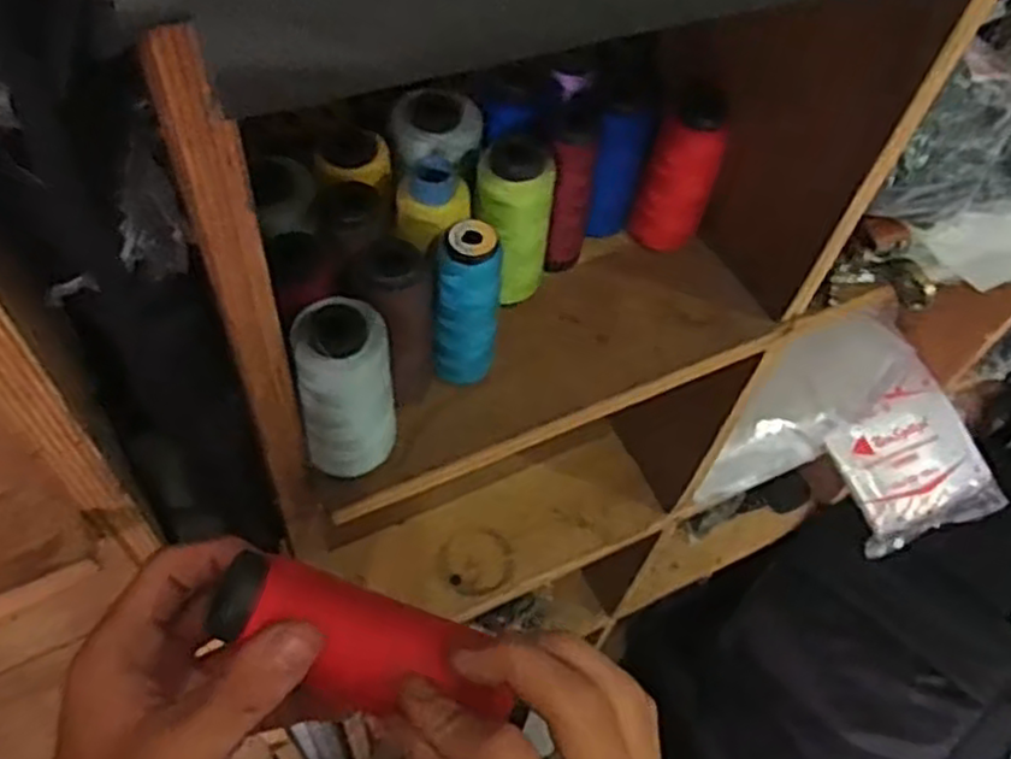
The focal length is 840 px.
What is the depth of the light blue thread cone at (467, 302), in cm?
47.0
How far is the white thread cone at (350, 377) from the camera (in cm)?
44.1
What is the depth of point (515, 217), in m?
0.490
